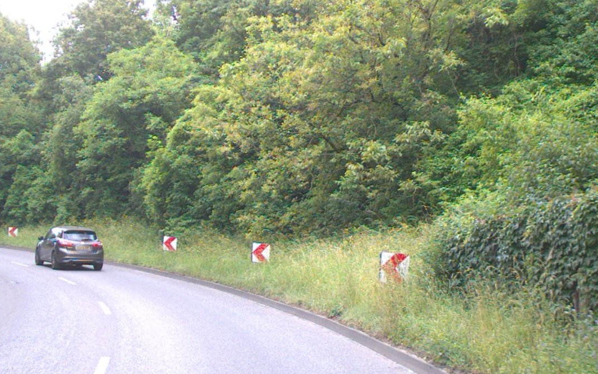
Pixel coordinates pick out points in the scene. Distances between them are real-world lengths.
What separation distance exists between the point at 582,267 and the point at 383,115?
16.1 meters

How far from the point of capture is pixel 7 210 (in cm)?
5665

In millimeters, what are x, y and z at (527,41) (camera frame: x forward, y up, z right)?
(24807, 3811, 6309)

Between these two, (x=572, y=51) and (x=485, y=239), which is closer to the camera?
(x=485, y=239)

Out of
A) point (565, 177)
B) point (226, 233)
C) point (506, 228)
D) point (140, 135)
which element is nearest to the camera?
point (565, 177)

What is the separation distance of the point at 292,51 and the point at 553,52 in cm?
999

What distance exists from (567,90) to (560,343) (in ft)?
42.0

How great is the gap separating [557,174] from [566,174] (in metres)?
0.26

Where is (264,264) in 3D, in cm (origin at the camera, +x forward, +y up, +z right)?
(2129, -176, -83)

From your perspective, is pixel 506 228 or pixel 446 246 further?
pixel 446 246

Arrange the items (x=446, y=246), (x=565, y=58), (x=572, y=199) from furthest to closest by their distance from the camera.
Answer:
(x=565, y=58), (x=446, y=246), (x=572, y=199)

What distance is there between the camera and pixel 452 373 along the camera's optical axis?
368 inches

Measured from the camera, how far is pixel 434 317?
11.6m

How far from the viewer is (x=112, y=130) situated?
45.4 meters

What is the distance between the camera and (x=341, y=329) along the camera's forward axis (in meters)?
14.6

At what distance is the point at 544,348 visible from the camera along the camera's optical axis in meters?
8.49

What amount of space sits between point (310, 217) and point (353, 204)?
471cm

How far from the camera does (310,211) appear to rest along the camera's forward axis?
29.4 metres

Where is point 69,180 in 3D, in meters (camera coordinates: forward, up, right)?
(52.10, 0.38, -13.23)

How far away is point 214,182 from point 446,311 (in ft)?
83.3

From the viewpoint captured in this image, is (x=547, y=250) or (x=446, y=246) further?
(x=446, y=246)

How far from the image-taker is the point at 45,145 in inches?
2166

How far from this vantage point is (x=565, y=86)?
2348 cm
